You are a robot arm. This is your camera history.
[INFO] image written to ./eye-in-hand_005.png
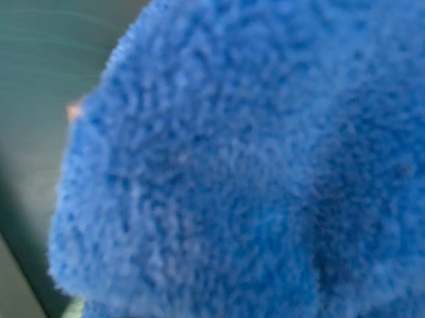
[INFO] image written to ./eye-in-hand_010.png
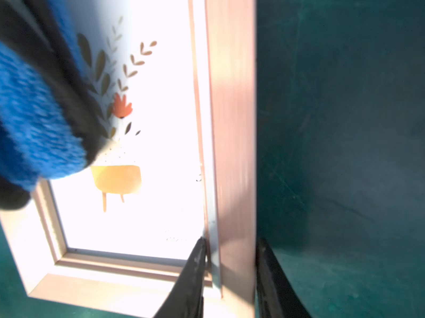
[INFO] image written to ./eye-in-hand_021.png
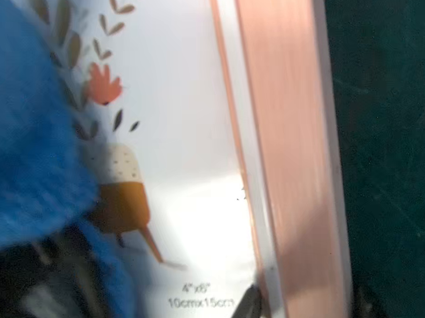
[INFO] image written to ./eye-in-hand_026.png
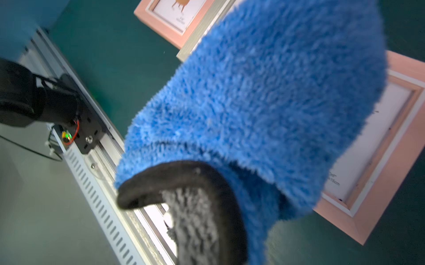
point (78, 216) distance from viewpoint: 30cm.
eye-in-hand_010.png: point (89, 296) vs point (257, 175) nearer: Point (257, 175).
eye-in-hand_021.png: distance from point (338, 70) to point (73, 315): 9cm.
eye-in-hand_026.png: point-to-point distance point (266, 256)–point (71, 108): 42cm.
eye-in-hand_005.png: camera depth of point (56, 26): 9cm.
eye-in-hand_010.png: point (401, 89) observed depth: 7cm.
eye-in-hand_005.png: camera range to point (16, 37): 10cm.
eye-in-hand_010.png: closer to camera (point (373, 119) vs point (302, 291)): Point (373, 119).
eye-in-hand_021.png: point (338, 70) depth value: 8cm.
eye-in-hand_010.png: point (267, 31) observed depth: 8cm.
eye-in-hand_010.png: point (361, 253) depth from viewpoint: 9cm.
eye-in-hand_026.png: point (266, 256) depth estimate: 20cm.
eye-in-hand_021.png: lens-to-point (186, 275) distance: 11cm.
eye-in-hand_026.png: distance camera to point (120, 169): 7cm.
